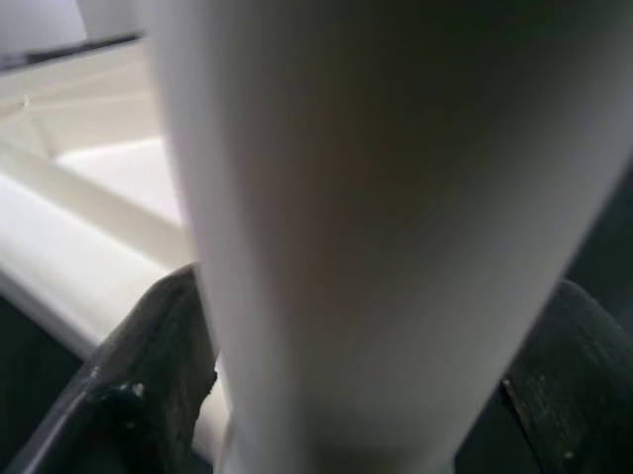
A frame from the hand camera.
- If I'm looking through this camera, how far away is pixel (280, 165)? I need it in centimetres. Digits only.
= 6.5
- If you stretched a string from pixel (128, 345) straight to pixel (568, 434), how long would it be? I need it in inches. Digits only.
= 2.7
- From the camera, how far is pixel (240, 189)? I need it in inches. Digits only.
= 2.8
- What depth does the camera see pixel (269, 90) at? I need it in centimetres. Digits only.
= 6.6
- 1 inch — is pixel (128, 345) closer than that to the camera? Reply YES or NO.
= NO
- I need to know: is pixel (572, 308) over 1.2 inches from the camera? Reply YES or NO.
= YES
